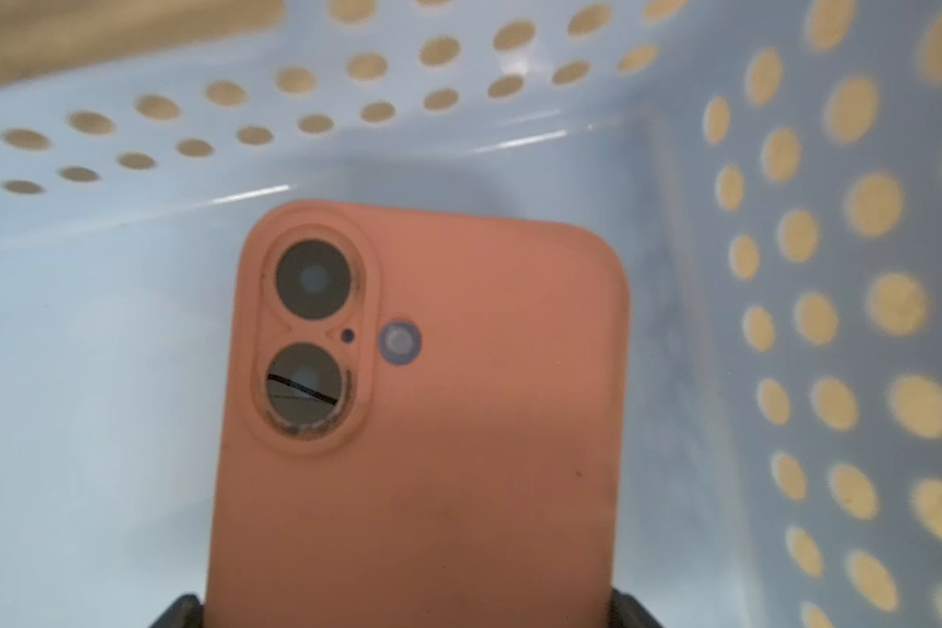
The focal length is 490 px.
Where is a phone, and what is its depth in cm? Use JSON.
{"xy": [416, 482], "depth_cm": 7.8}
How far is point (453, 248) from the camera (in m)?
0.080
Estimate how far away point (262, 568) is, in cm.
7.7
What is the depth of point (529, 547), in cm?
7.7
